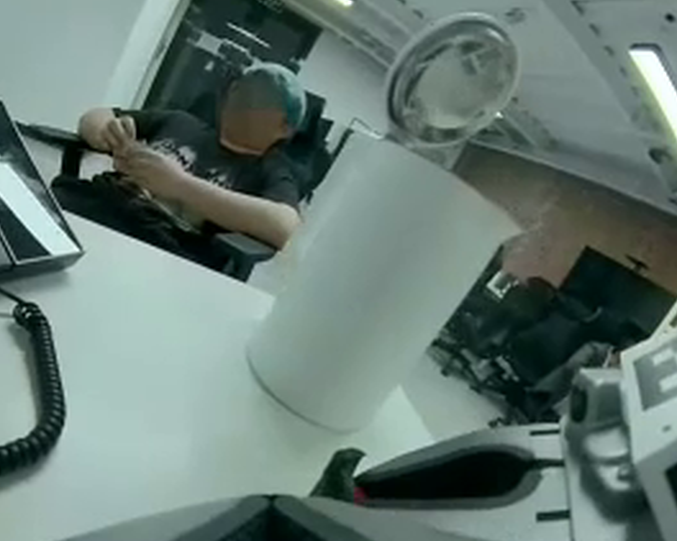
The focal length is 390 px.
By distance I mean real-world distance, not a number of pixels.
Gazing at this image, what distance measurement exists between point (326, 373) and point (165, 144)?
878 mm

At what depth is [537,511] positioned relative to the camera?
0.120 metres

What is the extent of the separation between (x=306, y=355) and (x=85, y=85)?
3605 millimetres

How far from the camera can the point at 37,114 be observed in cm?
266.3

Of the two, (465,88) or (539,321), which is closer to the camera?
(465,88)

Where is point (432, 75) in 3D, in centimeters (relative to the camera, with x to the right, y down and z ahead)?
(8.1, -16.3, 31.5)

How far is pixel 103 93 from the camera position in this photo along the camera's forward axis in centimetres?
281.4

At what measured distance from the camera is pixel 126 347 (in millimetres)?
253

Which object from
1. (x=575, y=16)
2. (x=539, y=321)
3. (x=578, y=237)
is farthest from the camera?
(x=578, y=237)

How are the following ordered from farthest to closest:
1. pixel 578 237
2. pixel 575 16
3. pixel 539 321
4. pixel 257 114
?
pixel 578 237 > pixel 539 321 > pixel 575 16 > pixel 257 114

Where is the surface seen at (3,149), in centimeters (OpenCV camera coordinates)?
(-28.2, -11.4, 25.5)

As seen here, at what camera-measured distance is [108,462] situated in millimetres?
167

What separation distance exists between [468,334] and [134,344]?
3297mm

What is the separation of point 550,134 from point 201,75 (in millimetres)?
4642

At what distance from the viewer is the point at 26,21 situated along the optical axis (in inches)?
91.28

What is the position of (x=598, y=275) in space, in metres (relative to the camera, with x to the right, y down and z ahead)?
(2.625, 0.008, 3.664)

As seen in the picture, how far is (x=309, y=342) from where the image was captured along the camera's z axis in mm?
298

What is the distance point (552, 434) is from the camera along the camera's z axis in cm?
17.2

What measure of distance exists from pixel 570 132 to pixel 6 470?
558.7 cm

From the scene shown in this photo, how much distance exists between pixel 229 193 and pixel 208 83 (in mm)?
4720

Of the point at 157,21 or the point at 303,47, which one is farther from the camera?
the point at 303,47

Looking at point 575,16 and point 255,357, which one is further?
point 575,16

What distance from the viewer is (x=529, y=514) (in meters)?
0.120
